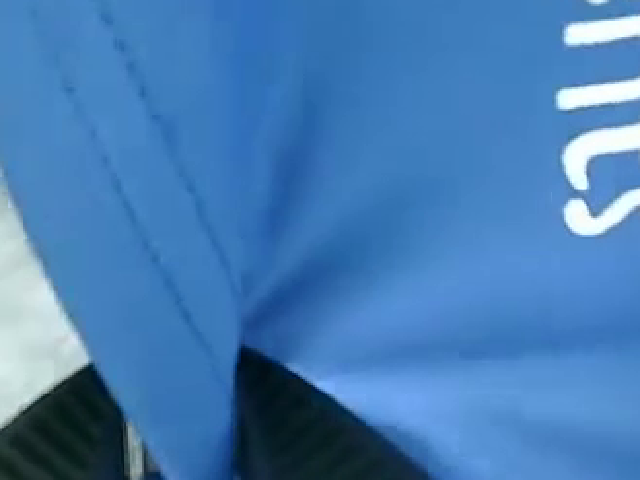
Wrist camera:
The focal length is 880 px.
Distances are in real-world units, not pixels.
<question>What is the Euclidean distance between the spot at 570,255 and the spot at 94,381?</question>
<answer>approx 6.8 centimetres</answer>
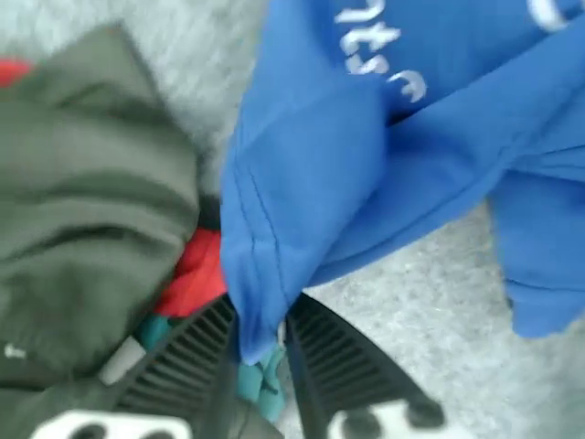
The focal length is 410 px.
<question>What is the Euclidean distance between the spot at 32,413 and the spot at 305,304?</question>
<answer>approx 7.3 centimetres</answer>
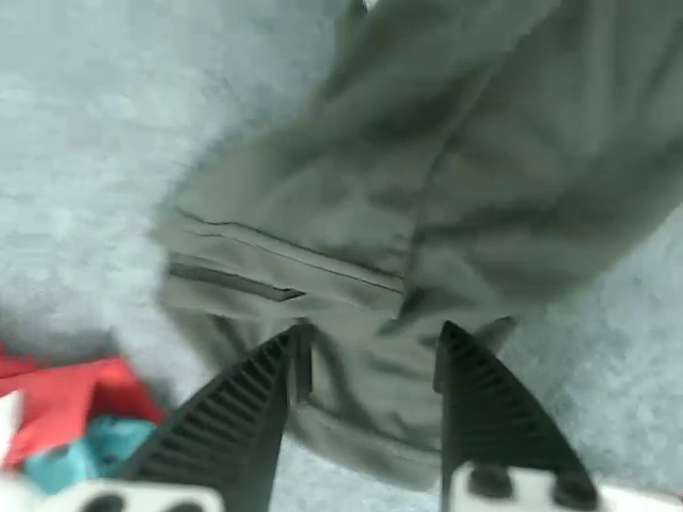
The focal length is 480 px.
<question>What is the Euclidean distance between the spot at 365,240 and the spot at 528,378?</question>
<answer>approx 10.3 centimetres</answer>
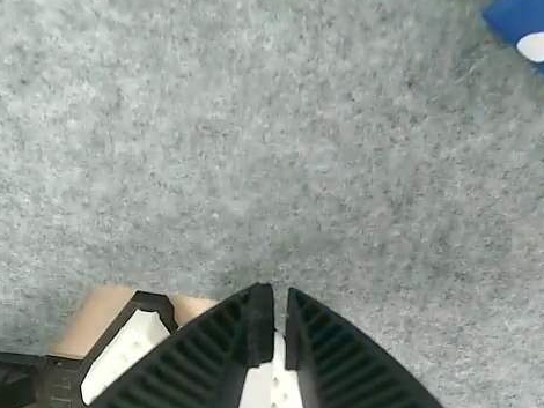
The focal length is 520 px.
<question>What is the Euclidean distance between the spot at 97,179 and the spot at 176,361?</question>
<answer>approx 12.0 centimetres</answer>
